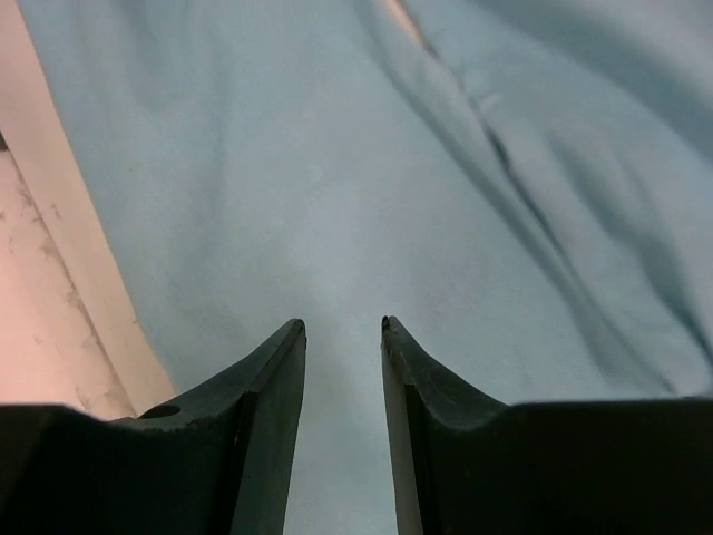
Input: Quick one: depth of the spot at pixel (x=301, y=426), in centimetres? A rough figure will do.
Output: 26 cm.
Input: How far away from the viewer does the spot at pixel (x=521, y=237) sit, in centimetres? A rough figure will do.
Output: 25 cm.
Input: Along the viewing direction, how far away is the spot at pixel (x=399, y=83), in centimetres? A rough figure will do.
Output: 27 cm.
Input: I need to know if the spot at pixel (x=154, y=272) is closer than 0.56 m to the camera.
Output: Yes.
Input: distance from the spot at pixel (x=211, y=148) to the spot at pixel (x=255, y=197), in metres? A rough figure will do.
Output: 0.05 m.
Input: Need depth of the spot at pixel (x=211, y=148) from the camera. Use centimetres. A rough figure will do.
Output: 29 cm.
